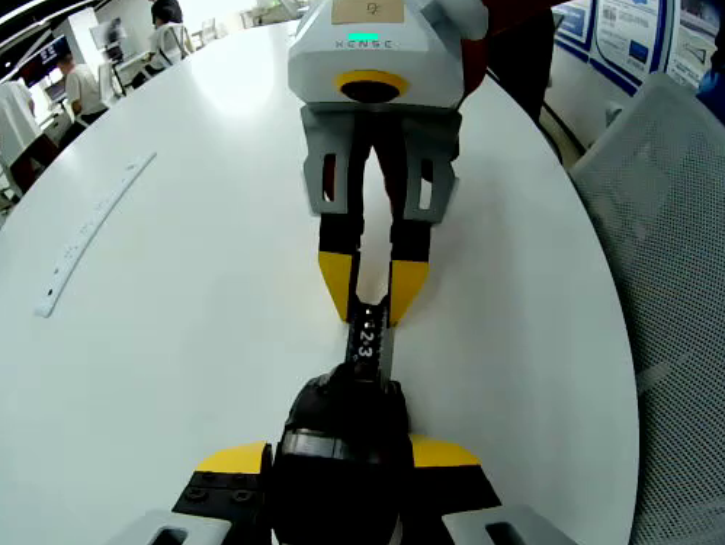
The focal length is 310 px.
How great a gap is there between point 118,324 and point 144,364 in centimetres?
5.9

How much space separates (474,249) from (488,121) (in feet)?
0.85

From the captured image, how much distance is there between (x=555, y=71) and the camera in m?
1.83

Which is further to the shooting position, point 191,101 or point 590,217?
point 191,101

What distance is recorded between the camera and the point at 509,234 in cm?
25.0

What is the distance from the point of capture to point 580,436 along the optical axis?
14.8 centimetres

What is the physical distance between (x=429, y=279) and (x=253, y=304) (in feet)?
0.43

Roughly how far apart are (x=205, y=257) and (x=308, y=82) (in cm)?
19.9

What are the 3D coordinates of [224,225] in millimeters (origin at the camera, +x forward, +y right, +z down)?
(272, -130, -46)

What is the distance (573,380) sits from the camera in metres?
0.17

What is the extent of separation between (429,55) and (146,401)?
0.866ft

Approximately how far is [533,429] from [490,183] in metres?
0.23

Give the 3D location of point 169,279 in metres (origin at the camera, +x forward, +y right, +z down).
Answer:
(0.237, -0.172, 0.004)

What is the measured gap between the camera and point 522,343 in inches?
7.55

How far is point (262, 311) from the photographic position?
216mm

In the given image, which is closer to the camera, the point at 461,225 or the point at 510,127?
the point at 461,225

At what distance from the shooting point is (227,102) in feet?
1.57

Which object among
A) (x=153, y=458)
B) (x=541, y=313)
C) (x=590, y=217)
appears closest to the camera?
(x=153, y=458)

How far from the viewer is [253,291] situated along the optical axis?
0.743 ft

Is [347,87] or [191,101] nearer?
[347,87]

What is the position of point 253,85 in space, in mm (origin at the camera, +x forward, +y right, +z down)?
(527, -219, -392)

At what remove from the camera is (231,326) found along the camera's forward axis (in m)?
0.21

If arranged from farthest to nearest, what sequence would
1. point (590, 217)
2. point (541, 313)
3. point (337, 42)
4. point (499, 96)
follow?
point (499, 96)
point (590, 217)
point (541, 313)
point (337, 42)
